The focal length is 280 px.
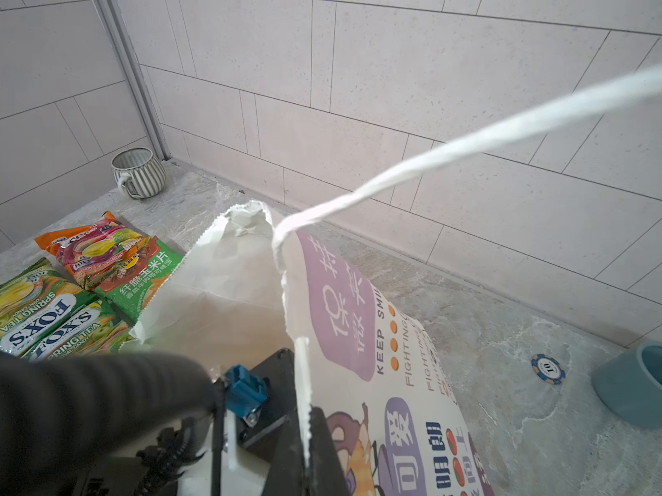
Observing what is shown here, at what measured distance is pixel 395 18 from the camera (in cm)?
37.8

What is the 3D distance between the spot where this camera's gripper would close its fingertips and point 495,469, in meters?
0.355

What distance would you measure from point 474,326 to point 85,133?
86.4 centimetres

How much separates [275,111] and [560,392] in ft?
1.988

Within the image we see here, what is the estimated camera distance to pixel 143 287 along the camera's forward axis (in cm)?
42.2

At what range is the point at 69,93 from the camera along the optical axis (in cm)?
54.9

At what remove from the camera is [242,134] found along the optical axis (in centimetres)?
60.0

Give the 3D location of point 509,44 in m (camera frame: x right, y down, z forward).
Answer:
(0.194, -0.209, 0.346)

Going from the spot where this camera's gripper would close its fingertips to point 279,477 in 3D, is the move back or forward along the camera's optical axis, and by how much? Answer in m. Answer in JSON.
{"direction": "back", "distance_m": 0.029}

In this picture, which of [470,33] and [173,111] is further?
[173,111]

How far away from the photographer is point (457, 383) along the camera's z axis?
1.264 feet

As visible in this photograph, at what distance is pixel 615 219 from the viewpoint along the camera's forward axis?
38.9 centimetres

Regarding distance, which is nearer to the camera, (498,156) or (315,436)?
(315,436)

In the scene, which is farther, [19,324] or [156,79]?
[156,79]

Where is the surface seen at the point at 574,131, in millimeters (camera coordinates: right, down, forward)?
(277, -123, 360)

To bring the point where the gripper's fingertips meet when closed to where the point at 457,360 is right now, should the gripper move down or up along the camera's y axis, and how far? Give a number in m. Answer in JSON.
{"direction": "down", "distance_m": 0.096}

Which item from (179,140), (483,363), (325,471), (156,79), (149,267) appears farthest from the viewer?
(179,140)

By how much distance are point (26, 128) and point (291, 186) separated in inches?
20.85

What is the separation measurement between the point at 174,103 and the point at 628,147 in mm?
783

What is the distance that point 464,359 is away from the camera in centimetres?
41.1

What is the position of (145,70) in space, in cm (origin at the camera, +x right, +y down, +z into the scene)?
(-43.0, -38.1, 62.9)

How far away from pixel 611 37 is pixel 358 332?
0.382 meters

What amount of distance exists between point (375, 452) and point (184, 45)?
692mm

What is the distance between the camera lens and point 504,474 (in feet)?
1.051

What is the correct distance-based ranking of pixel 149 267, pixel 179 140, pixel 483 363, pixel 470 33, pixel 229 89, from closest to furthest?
1. pixel 470 33
2. pixel 483 363
3. pixel 149 267
4. pixel 229 89
5. pixel 179 140

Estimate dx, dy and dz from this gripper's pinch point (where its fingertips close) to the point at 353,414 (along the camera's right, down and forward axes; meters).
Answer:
(0.019, 0.007, 0.021)

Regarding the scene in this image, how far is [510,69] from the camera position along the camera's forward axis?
0.356 metres
